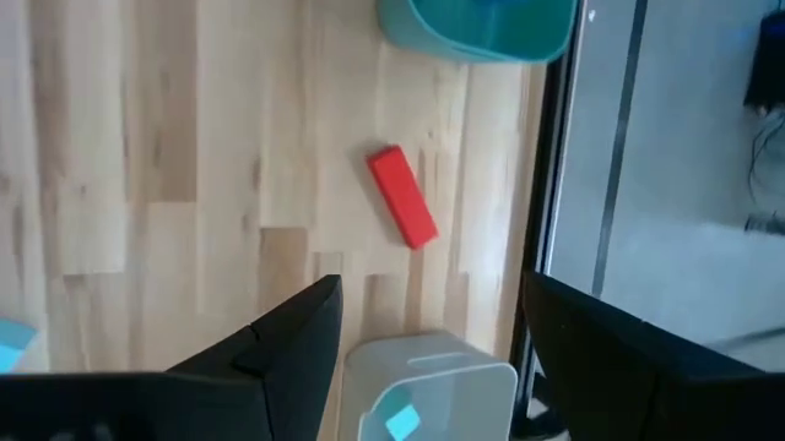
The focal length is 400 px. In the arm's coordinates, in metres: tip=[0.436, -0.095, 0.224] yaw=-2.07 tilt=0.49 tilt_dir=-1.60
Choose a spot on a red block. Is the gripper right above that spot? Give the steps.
Red block: pixel (388, 164)
Where the gripper would land: (288, 205)
Gap right in the picture ~ 0.080 m
Gap up in the picture ~ 0.032 m
Picture right, in the arm's axes = (cos(yaw), sin(yaw)) = (cos(-2.07), sin(-2.07)) = (-0.479, -0.878)
Picture up, in the arm's axes = (-sin(yaw), cos(yaw)) = (0.878, -0.479)
Move = gap right * picture right + gap up * picture up = 0.080 * (-0.479, -0.878) + 0.032 * (0.878, -0.479) = (-0.010, -0.086) m
Goal = tip + move = (0.436, -0.095) + (-0.010, -0.086) = (0.426, -0.181) m
Length of the move = sqrt((-0.010)**2 + (-0.086)**2) = 0.087 m
Lined up (within 0.02 m)? 0.087 >= 0.02, so no
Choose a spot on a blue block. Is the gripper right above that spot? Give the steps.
Blue block: pixel (17, 335)
Where the gripper would land: (288, 205)
Gap right in the picture ~ -0.169 m
Gap up in the picture ~ -0.072 m
Picture right, in the arm's axes = (cos(yaw), sin(yaw)) = (cos(-2.07), sin(-2.07)) = (-0.479, -0.878)
Picture up, in the arm's axes = (-sin(yaw), cos(yaw)) = (0.878, -0.479)
Move = gap right * picture right + gap up * picture up = -0.169 * (-0.479, -0.878) + (-0.072) * (0.878, -0.479) = (0.018, 0.183) m
Goal = tip + move = (0.436, -0.095) + (0.018, 0.183) = (0.454, 0.088) m
Length of the move = sqrt(0.018**2 + 0.183**2) = 0.184 m
Lined up (within 0.02 m)? 0.184 >= 0.02, so no
